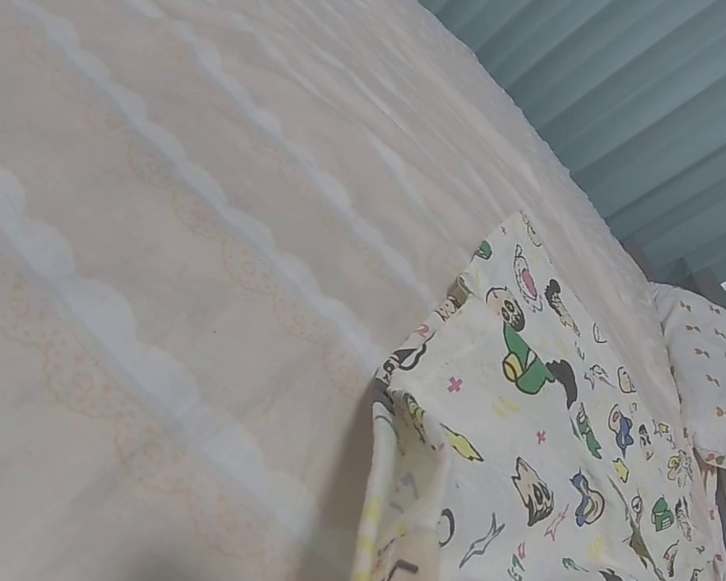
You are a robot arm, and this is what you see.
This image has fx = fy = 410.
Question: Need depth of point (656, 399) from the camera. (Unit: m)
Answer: about 0.593 meters

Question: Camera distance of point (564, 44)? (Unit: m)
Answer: about 1.272 meters

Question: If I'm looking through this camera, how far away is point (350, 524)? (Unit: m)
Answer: about 0.127 meters

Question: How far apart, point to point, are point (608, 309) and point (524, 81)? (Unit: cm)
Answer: about 111.2 centimeters

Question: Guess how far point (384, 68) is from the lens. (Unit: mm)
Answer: about 449 millimeters

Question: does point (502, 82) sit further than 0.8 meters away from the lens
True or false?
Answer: true

